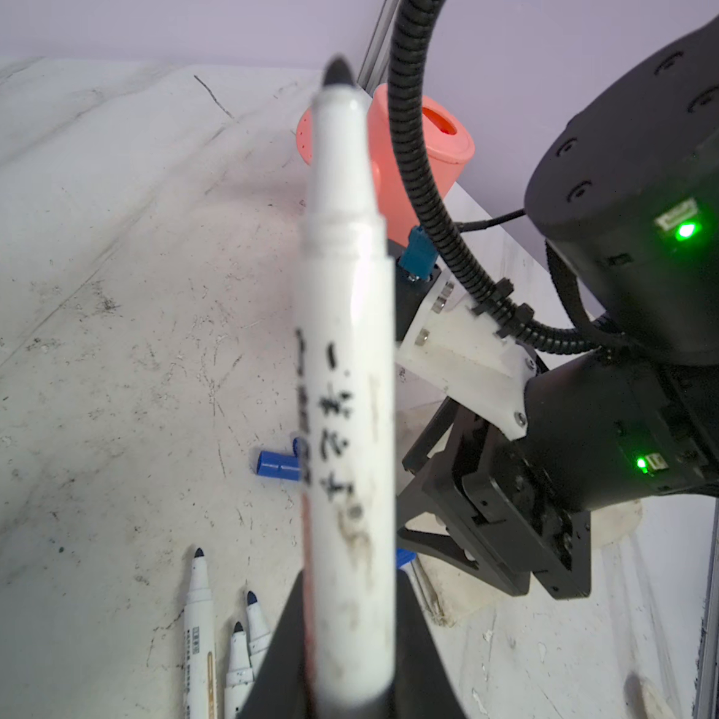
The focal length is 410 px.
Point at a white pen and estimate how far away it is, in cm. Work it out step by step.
Pixel: (345, 379)
Opposite edges: (298, 394), (394, 394)
Span in the image = 394 - 298 = 96 px
Actual span ≈ 1.3 cm
Distance = focal length × actual span / span in the image = 410 × 1.3 / 96 = 5.6 cm
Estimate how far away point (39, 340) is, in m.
0.239
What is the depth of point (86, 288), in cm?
26.8
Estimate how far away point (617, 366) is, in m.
0.152
